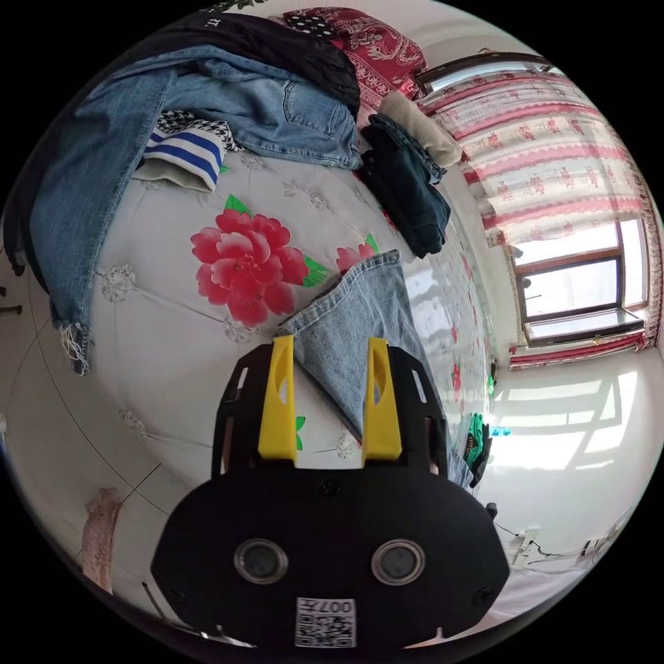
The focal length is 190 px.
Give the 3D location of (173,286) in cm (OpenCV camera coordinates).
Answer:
(-13.2, -4.2, 12.5)

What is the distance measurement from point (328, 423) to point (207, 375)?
0.141 m

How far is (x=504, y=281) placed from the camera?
130.4 centimetres

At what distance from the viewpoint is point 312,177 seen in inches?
10.02

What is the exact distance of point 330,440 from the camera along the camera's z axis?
0.209m

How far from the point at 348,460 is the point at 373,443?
0.658 feet

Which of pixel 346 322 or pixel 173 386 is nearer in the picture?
pixel 173 386

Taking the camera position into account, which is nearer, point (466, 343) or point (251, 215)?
point (251, 215)

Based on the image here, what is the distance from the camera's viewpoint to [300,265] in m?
0.219

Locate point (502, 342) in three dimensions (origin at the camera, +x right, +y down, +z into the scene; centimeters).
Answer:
(181.4, 5.4, 161.7)

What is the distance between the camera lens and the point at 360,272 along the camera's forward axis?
25.1 cm

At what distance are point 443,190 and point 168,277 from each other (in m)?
1.844

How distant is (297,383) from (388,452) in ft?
0.472

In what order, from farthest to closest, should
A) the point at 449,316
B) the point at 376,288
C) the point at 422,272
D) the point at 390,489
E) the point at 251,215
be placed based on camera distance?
the point at 449,316 > the point at 422,272 > the point at 376,288 > the point at 251,215 > the point at 390,489

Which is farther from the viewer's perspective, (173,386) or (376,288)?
(376,288)

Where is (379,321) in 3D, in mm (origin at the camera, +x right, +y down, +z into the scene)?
(66, -23, 276)

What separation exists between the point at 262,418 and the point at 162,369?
0.370 feet

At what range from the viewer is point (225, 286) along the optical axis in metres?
0.159

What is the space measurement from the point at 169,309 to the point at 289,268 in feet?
0.431

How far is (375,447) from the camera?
0.062 metres

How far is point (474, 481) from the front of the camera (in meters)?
0.658

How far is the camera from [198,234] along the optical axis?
0.467ft

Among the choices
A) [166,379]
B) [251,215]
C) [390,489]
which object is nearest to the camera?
[390,489]
